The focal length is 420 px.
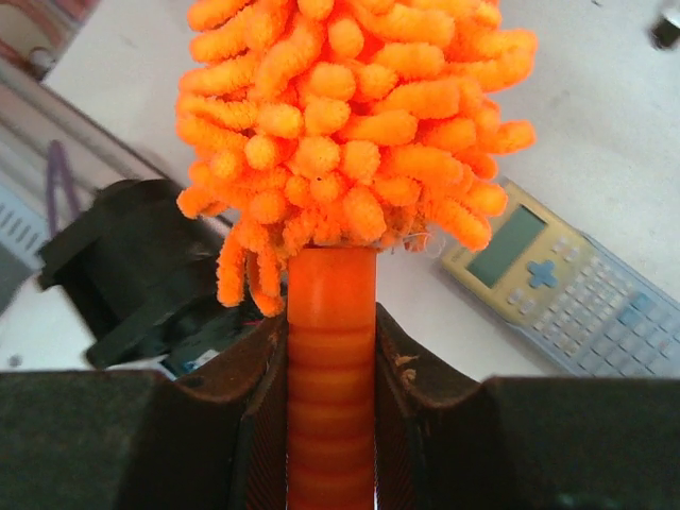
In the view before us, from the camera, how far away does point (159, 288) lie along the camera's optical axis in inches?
7.33

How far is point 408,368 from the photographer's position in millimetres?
91

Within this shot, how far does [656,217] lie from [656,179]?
0.027 m

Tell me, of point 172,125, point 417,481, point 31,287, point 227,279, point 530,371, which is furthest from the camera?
point 172,125

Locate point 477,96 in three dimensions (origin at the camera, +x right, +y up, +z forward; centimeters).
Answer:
(3.2, 3.8, 9.7)

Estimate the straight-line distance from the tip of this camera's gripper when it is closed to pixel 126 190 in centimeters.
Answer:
12.1

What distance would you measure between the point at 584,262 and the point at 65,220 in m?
0.402

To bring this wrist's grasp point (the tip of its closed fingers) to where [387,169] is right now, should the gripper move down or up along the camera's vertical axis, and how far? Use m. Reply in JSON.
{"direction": "up", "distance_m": 0.039}

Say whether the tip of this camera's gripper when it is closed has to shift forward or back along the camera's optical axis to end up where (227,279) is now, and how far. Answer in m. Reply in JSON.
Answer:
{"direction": "back", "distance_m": 0.036}

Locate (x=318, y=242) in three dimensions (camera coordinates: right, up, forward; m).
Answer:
(-0.005, 0.004, 0.107)

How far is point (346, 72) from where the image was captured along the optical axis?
92 millimetres

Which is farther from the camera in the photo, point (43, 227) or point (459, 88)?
point (43, 227)

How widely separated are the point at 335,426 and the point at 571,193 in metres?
0.272

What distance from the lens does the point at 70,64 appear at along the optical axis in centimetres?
36.9

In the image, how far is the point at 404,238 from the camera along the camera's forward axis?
0.372ft

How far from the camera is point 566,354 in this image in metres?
0.277

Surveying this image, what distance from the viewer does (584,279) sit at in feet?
0.917

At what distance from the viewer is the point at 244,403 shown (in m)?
0.070

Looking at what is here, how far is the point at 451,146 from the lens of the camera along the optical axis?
0.097 meters

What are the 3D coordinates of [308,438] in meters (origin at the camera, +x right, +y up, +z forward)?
(-0.008, -0.046, 0.108)

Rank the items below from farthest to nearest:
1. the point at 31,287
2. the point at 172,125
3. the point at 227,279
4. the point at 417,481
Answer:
the point at 172,125 > the point at 31,287 > the point at 227,279 > the point at 417,481

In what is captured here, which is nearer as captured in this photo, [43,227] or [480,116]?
[480,116]

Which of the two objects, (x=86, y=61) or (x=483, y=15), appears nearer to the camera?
(x=483, y=15)

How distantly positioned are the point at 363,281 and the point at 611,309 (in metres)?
0.239

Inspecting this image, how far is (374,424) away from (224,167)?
7.8 cm

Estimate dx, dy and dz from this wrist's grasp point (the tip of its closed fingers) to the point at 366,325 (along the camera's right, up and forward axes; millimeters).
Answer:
(9, 0, -37)

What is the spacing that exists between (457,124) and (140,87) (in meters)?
0.347
